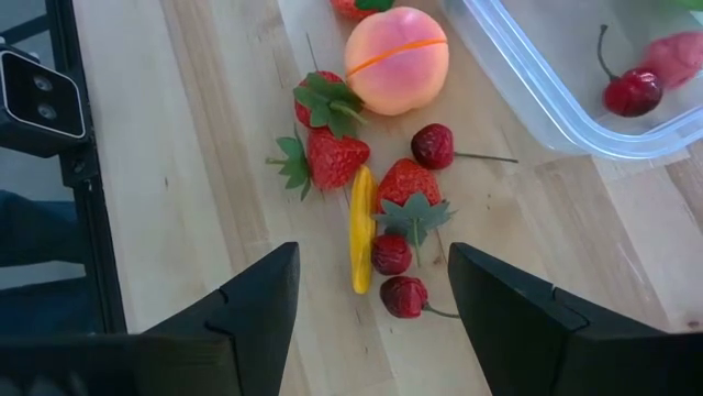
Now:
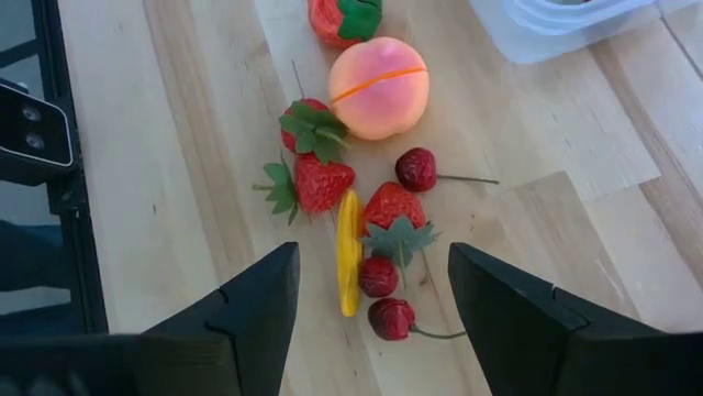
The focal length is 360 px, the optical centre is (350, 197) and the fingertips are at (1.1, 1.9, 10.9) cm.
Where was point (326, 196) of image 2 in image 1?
[340, 171]
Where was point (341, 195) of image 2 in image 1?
[355, 171]
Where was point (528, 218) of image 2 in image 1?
[547, 198]
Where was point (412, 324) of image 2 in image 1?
[425, 302]
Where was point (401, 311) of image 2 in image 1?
[414, 289]
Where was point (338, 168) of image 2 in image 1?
[353, 144]
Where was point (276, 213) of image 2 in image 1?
[289, 188]
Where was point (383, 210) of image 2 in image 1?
[399, 187]
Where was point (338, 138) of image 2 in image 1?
[354, 112]
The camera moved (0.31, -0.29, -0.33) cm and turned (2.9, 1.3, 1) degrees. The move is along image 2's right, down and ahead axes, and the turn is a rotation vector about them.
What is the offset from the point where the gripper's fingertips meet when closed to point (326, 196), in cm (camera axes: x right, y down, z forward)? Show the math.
Match in image 1: (340, 171)
Lens distortion: small
Corrected for the turn = (340, 171) rotated by (-2.9, -1.3, -1) degrees = (332, 189)
Disparity in y = 189 - 196 = -7 px, too small to triangulate
Depth by eye ~ 18.5 cm
Right of the camera = (x - centre x) * depth / focal length = (326 - 350) * 18.5 / 360 = -1.2 cm
Down from the camera = (y - centre y) * depth / focal length = (196 - 197) * 18.5 / 360 = -0.1 cm
Offset = (right, down, depth) - fingertips = (-1.2, -0.1, 18.5) - (1.1, 1.9, 10.9) = (-2.3, -2.0, 7.6) cm
Is that point where the fingertips would close? no
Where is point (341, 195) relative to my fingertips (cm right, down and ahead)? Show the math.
Match in image 1: (355, 171)
Lens distortion: small
Corrected for the turn = (355, 171) rotated by (-2.9, -1.3, -1) degrees = (347, 189)
Disparity in x = 347 - 341 = 6 px, too small to triangulate
Depth by eye ~ 19.4 cm
Right of the camera = (x - centre x) * depth / focal length = (341 - 350) * 19.4 / 360 = -0.5 cm
Down from the camera = (y - centre y) * depth / focal length = (195 - 197) * 19.4 / 360 = -0.1 cm
Offset = (right, down, depth) - fingertips = (-0.5, -0.1, 19.4) - (1.1, 1.9, 10.9) = (-1.6, -2.0, 8.5) cm
Is that point where the fingertips would close? no
